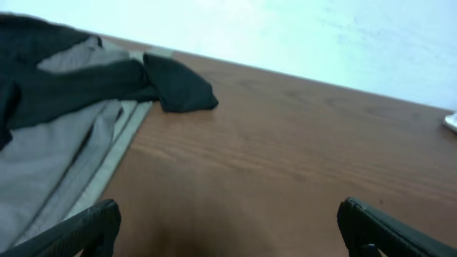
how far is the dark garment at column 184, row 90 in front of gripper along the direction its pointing ~30.1 centimetres.
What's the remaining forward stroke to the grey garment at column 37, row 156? ~12.5 centimetres.
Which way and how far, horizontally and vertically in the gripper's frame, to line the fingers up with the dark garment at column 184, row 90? 7.6 centimetres left, 3.9 centimetres down.
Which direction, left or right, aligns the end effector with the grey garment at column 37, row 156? Left.
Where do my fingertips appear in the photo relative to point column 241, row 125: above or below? Below.
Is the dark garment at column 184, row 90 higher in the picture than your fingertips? Yes.
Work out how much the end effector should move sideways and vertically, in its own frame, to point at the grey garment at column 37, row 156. 19.5 centimetres left, 5.5 centimetres down.
